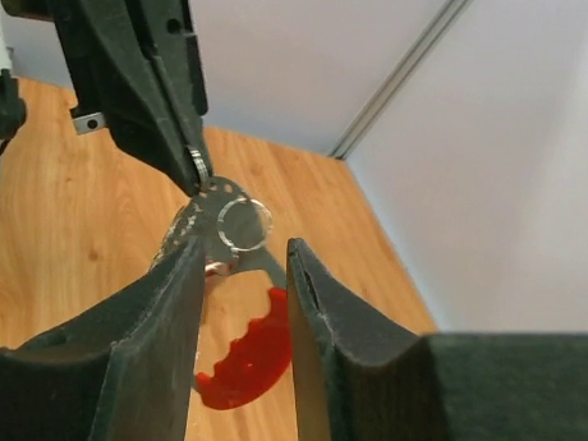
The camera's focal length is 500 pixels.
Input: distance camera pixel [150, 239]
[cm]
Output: It's roughly 67.2 cm from the lens.
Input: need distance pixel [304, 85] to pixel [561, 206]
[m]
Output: roughly 0.527 m
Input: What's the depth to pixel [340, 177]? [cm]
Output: Looks like 109.4 cm.
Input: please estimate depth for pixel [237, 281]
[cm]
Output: Around 70.8 cm.
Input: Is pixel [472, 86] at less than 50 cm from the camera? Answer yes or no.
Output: No
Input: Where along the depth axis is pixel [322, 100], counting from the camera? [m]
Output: Pixel [322, 100] sits about 1.072 m away.
